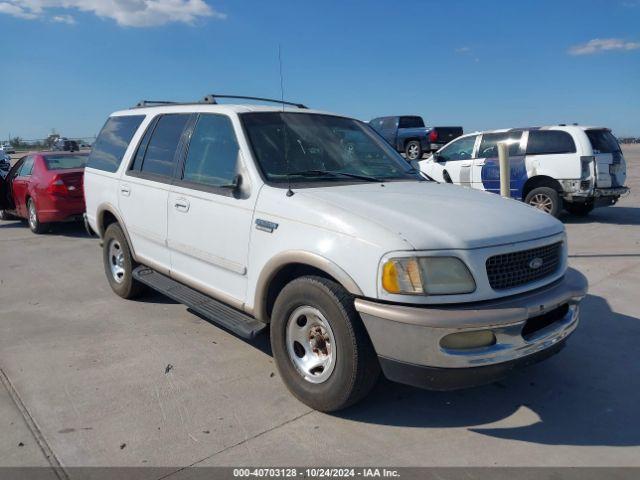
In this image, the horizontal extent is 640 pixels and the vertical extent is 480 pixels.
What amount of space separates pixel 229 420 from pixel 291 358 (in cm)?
54

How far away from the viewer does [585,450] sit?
3.02m

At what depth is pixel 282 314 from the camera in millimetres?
3504

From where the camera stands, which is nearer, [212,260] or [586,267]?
[212,260]

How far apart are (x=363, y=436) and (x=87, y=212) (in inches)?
183

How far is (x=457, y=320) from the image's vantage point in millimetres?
2834

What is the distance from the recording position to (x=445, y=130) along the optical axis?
23.5 meters

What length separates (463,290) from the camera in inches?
116

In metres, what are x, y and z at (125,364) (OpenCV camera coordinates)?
(-1.50, 0.96, 4.23)

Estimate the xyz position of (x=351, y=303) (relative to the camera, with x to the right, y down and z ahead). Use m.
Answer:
(0.18, 0.36, 3.11)

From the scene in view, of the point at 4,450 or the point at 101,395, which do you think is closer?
the point at 4,450

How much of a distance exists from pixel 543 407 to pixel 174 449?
2.29 metres

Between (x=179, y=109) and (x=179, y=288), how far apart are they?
163 centimetres

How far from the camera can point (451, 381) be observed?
2.95 meters

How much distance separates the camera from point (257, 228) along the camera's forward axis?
12.1 ft

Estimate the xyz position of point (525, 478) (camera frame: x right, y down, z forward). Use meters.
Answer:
(1.04, 1.21, 2.78)

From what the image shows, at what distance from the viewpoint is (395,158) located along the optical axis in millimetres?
4754

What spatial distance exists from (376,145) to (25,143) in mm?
64263

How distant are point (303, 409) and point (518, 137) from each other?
8.94 meters

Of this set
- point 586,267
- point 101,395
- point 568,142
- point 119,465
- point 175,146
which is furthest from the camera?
point 568,142

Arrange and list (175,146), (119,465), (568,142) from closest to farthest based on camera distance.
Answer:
(119,465)
(175,146)
(568,142)

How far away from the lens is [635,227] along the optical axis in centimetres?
998

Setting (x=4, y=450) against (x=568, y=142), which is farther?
(x=568, y=142)
